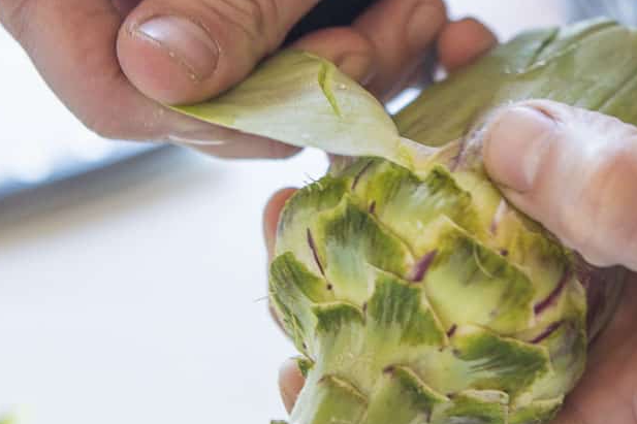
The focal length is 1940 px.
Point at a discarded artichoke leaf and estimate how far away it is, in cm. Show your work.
Pixel: (304, 106)
Opposite edges: (172, 106), (392, 124)
Size in the image = √((392 - 172)² + (124 - 106)²) = 221 px
Actual size ≈ 4.7 cm
Distance from the camera = focal length × actual size / size in the image = 1940 × 4.7 / 221 = 41.3 cm
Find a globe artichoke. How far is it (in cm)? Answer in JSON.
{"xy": [427, 261], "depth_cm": 38.0}
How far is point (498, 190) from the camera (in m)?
0.400
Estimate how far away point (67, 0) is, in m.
0.450
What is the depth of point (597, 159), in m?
0.380
